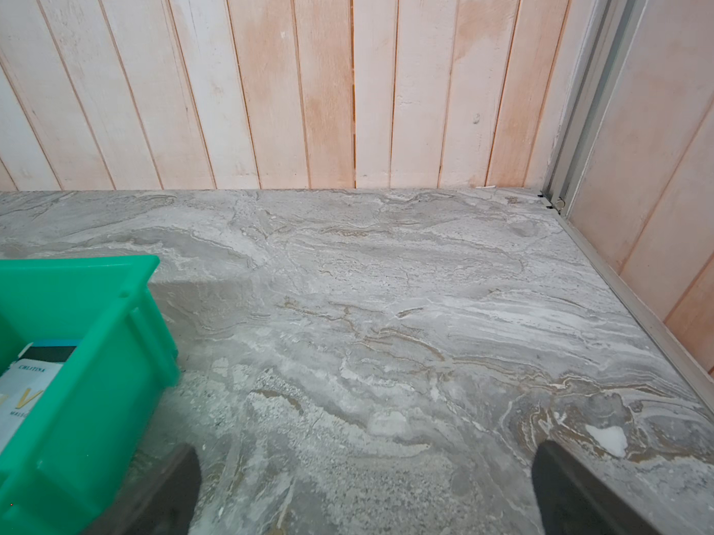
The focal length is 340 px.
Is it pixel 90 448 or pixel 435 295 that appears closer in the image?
pixel 90 448

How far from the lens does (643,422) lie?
210 millimetres

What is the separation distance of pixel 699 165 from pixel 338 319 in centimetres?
32.6

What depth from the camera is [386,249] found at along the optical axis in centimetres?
35.5

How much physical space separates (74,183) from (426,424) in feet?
1.866

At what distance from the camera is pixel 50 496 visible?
139mm

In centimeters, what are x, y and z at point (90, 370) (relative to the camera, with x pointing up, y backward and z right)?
(-4.4, -16.2, -12.3)

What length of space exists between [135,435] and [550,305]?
1.035ft

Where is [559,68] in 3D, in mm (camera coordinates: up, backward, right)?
(218, -393, 238)

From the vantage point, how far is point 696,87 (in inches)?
10.89

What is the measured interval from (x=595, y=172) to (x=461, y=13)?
0.229 meters

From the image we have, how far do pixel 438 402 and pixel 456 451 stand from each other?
0.101 feet

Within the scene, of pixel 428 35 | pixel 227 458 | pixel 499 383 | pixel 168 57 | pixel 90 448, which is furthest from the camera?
pixel 168 57

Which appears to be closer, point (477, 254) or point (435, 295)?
point (435, 295)

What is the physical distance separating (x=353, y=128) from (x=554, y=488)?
0.422 m

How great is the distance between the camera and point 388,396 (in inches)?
9.04

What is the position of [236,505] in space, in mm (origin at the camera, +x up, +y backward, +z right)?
(-118, -184, -64)

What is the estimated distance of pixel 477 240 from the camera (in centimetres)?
36.4

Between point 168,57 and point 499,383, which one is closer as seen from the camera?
point 499,383

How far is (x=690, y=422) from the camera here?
20.9 cm

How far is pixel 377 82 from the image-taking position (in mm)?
412

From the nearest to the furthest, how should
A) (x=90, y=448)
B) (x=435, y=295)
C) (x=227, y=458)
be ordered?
(x=90, y=448) → (x=227, y=458) → (x=435, y=295)

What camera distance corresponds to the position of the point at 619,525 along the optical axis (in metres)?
0.064
